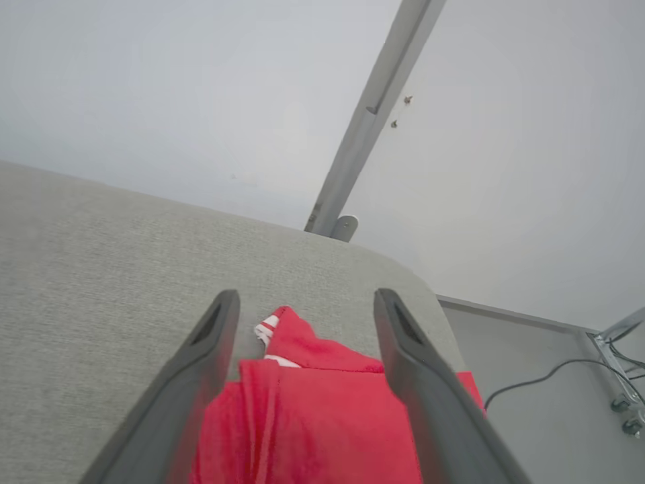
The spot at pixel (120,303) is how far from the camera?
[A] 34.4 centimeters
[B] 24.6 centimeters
B
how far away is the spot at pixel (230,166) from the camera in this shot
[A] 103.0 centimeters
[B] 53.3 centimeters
B
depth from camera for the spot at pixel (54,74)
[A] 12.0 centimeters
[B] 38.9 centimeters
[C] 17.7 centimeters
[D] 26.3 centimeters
B
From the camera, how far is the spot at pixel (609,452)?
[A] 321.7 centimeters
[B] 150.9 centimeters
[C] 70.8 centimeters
C
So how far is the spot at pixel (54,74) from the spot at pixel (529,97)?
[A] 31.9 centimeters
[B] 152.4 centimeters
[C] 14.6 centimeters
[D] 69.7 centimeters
D
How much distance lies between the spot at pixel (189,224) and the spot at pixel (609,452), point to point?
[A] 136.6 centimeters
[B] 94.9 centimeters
B
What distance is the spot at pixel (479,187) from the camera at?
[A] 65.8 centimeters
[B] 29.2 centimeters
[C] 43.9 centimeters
A
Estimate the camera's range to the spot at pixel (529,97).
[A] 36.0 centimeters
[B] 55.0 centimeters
B
